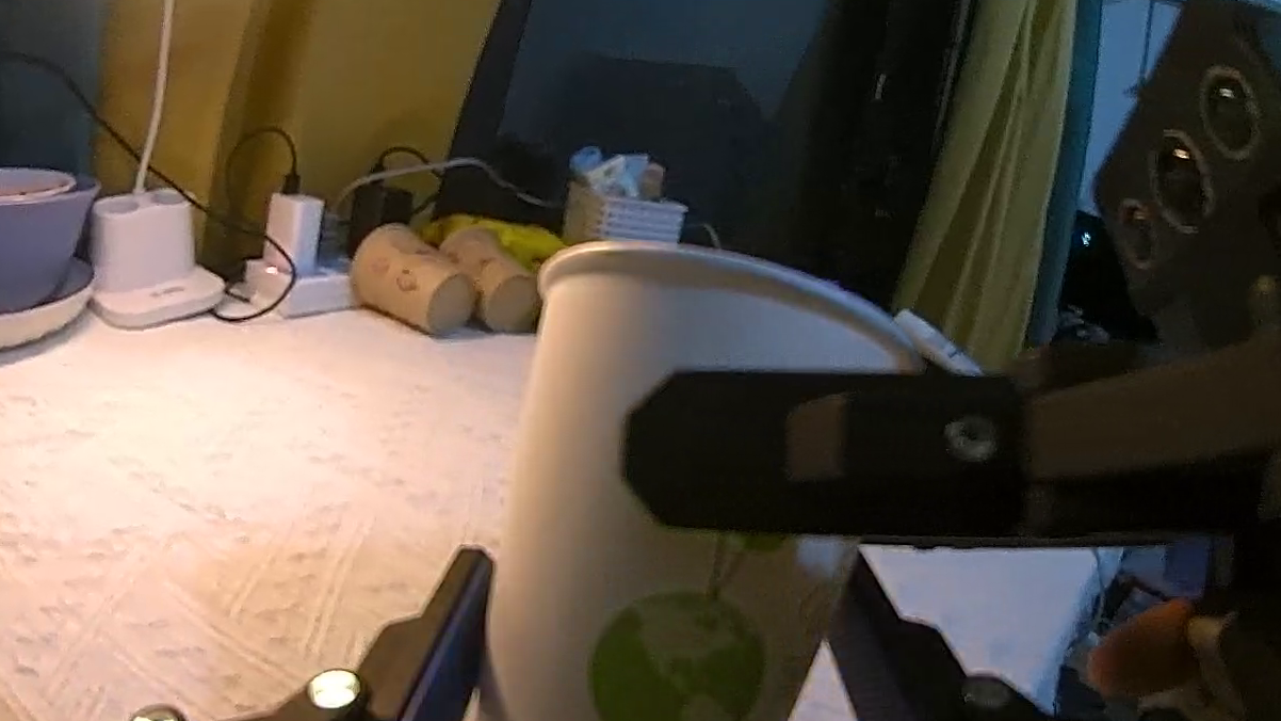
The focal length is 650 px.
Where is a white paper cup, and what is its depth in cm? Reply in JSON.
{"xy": [650, 656], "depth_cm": 8.1}
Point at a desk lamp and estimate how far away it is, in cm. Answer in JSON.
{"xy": [147, 267], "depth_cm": 35.6}
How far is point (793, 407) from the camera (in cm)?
6.9
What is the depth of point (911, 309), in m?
1.16
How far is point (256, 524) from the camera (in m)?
0.22
